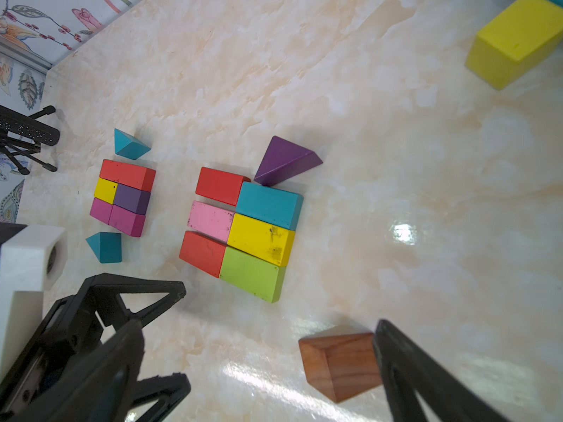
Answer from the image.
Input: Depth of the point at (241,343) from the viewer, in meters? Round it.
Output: Depth: 0.23m.
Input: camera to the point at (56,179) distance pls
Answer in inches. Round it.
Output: Around 18in.
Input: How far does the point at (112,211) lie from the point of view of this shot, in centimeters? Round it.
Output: The camera is 32cm from the point at (112,211).
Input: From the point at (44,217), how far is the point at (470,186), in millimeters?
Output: 689mm
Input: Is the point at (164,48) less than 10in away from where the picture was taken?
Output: No.
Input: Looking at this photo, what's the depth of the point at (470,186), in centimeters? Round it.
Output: Its depth is about 17cm.
